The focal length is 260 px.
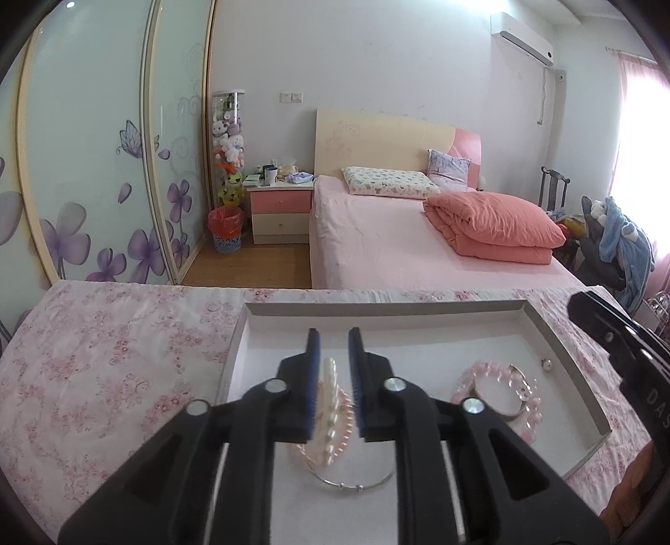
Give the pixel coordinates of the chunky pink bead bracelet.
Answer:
[482, 371]

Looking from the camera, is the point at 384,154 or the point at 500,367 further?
the point at 384,154

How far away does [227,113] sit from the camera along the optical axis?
1.465 meters

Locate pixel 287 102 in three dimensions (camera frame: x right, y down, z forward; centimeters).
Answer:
(-36.1, -132.3, 165.4)

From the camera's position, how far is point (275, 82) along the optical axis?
5.078 ft

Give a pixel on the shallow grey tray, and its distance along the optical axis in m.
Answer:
(377, 308), 0.242 m

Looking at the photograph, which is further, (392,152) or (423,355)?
(392,152)

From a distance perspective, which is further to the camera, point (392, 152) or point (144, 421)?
point (392, 152)

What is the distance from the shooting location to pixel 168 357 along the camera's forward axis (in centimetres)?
19.9

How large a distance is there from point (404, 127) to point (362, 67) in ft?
2.010

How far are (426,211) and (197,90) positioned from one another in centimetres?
183.9

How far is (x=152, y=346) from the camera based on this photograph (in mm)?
206

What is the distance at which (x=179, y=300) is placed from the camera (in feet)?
0.875

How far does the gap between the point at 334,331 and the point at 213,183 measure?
215.6 centimetres

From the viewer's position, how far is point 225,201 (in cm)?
182.0

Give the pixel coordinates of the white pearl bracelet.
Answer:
(331, 377)

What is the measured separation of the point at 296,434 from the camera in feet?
0.209

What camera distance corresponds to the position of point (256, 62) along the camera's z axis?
4.661ft

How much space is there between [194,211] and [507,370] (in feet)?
6.451

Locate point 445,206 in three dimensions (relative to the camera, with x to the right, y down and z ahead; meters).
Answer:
(0.569, -0.343, 1.202)
